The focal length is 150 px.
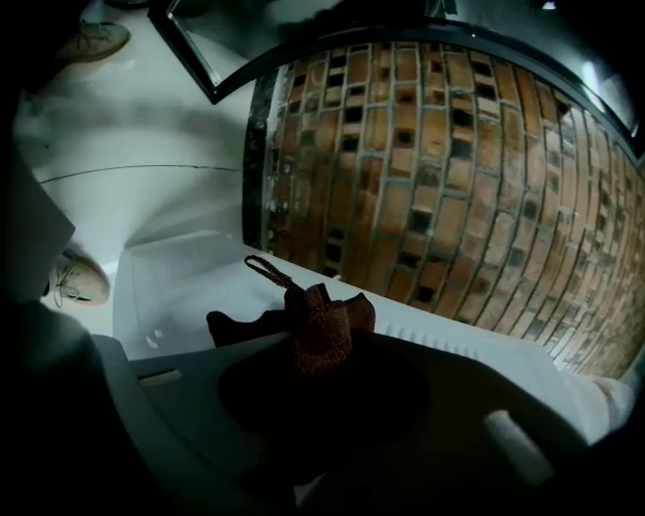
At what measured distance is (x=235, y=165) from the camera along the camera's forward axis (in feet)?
1.396

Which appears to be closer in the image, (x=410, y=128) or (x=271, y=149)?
(x=410, y=128)

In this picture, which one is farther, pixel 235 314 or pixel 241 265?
pixel 241 265

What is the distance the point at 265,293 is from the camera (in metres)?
0.185

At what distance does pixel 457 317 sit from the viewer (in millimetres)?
277

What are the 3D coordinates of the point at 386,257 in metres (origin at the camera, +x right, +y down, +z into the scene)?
(0.140, 0.010, 0.332)

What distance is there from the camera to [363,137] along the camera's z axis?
28.3cm

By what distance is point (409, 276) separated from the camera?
0.317 meters

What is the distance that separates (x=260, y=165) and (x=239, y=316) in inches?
17.68

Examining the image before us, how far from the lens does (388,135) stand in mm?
259

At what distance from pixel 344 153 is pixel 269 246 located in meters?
0.365

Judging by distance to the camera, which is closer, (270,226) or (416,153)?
(416,153)

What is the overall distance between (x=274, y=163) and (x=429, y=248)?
0.467 meters

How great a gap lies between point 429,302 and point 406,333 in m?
0.225

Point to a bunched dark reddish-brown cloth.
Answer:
(326, 326)

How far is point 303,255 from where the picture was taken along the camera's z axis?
0.443m

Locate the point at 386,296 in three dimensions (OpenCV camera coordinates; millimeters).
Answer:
(153, 109, 356)

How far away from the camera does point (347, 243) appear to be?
36.9cm
